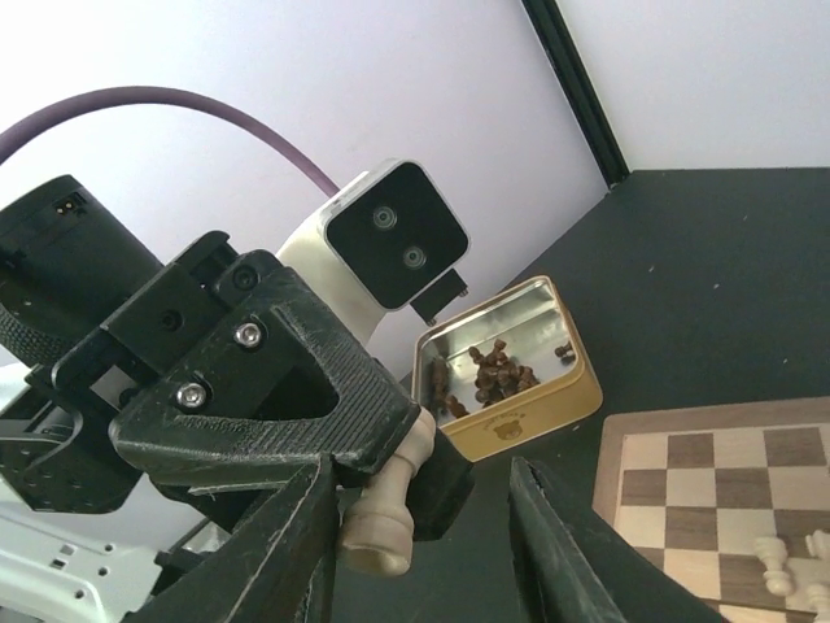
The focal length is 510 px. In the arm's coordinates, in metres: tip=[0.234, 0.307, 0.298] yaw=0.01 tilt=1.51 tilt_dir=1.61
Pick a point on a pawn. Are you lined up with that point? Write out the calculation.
Pawn: at (770, 548)
Spot straight below the gripper: (424, 489)
Offset right in the image ≈ 0.071 m
Offset up in the image ≈ 0.113 m, ignoring height (the point only appears below the landing spot because of the viewpoint)
Image right, in the arm's axes = (cos(yaw), sin(yaw)) = (cos(0.01), sin(0.01)) = (1.000, 0.010)
Image up, in the arm's axes = (-sin(yaw), cos(yaw)) = (-0.010, 1.000)
Move = offset right × image right + offset up × image up = 0.071 × (1.000, 0.010) + 0.113 × (-0.010, 1.000) = (0.070, 0.114) m
New position = tip + move = (0.234, 0.307) + (0.070, 0.114) = (0.304, 0.421) m
Distance to move = √(0.070² + 0.114²) = 0.134 m
Lined up (within 0.02 m)? 0.134 ≥ 0.02, so no
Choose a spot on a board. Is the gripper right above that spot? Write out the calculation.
Board: at (695, 483)
Spot straight below the gripper: (424, 489)
Offset right in the image ≈ 0.056 m
Offset up in the image ≈ 0.176 m
Image right, in the arm's axes = (cos(yaw), sin(yaw)) = (cos(0.01), sin(0.01)) = (1.000, 0.010)
Image up, in the arm's axes = (-sin(yaw), cos(yaw)) = (-0.010, 1.000)
Move = offset right × image right + offset up × image up = 0.056 × (1.000, 0.010) + 0.176 × (-0.010, 1.000) = (0.054, 0.177) m
New position = tip + move = (0.234, 0.307) + (0.054, 0.177) = (0.288, 0.484) m
Distance to move = √(0.054² + 0.177²) = 0.185 m
Lined up (within 0.02 m)? 0.185 ≥ 0.02, so no
